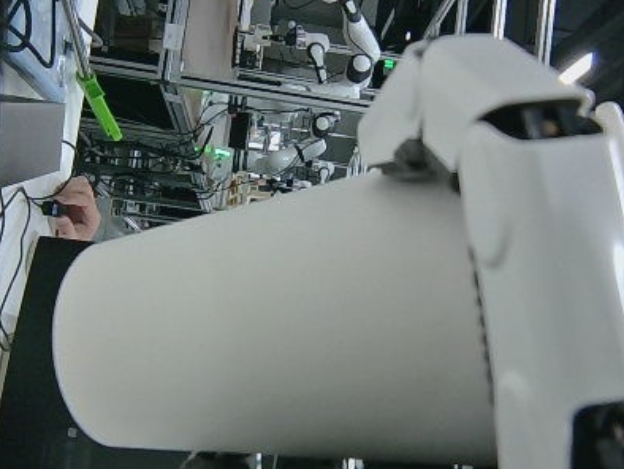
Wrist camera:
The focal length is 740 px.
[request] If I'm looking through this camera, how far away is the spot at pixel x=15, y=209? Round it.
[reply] Its depth is about 95 centimetres.
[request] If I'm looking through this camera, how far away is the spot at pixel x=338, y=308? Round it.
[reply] Its depth is about 14 centimetres.
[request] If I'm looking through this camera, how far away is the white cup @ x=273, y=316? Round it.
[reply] Its depth is about 14 centimetres.
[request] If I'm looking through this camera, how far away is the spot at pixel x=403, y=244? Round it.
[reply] Its depth is about 14 centimetres.
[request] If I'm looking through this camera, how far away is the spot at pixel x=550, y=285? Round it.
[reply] Its depth is about 13 centimetres.
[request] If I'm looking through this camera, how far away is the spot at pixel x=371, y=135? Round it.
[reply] Its depth is about 15 centimetres.
